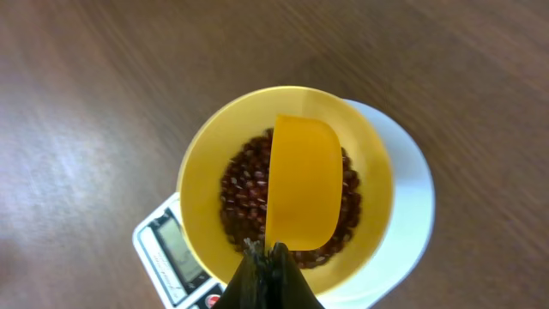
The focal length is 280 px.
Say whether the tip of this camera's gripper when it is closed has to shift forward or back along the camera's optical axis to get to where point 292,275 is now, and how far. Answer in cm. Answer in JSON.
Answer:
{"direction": "back", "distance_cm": 2.7}

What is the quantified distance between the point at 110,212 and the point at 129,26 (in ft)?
0.732

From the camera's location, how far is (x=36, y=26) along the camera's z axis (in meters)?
0.368

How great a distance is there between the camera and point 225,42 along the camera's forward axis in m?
0.299

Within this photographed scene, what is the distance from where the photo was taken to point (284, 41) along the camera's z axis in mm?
285

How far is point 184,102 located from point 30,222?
19.4 centimetres

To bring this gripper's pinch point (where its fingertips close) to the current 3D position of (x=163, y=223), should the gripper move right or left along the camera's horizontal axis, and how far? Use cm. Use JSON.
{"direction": "left", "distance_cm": 8.9}

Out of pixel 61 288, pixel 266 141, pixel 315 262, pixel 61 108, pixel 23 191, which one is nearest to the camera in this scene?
pixel 315 262

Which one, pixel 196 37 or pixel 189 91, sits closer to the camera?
pixel 189 91

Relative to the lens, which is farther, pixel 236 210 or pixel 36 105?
pixel 36 105

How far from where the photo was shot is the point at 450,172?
0.711 ft

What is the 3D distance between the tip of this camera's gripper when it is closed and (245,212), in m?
0.078

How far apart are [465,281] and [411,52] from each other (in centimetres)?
19.3

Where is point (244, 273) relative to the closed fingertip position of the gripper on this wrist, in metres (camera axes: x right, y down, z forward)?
(-0.007, -0.005, -0.025)

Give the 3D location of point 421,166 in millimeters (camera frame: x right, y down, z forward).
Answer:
(100, 8, 185)

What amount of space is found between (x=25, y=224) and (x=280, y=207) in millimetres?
304

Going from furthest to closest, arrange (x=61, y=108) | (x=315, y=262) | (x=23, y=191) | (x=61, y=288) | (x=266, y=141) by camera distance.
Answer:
(x=61, y=108) → (x=23, y=191) → (x=61, y=288) → (x=266, y=141) → (x=315, y=262)

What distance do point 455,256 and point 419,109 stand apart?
0.118 metres

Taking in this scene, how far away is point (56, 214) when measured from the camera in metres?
0.272

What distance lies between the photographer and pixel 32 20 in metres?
0.373

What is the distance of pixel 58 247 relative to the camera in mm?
260

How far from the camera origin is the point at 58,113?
312 mm

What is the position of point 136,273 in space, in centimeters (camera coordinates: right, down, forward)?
(-11.7, 10.3, 23.8)

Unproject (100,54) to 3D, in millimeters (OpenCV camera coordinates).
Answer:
(-204, -119, 328)

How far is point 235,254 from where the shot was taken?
0.162 metres

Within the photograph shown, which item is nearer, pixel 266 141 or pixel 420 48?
pixel 266 141

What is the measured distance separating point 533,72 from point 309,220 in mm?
253
